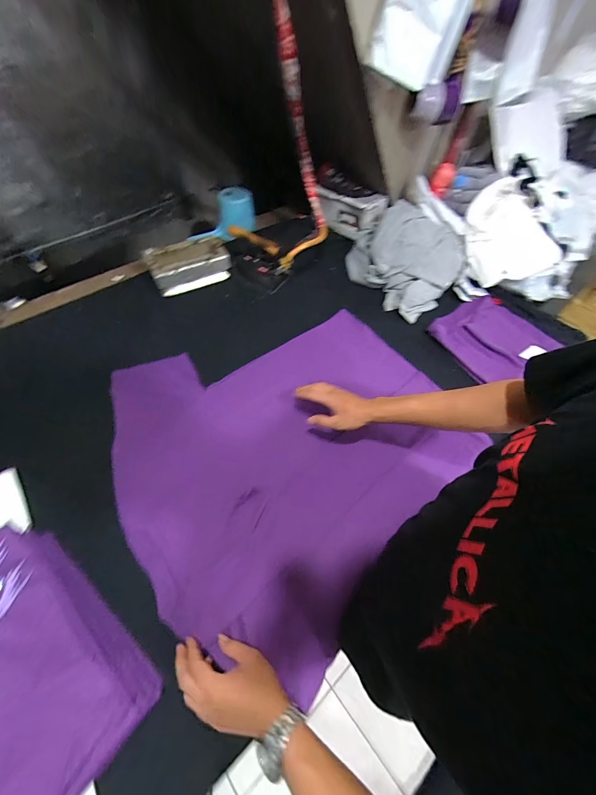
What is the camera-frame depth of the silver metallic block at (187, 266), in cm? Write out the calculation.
Edges: (150, 275), (230, 256)
Real span across the line of sight ~ 25.8 cm
Span in the image = sqrt((230 - 150)**2 + (275 - 256)**2) = 82 px
Focal length ~ 300 px
Depth = focal length * real span / span in the image = 300 * 25.8 / 82 = 94.4 cm
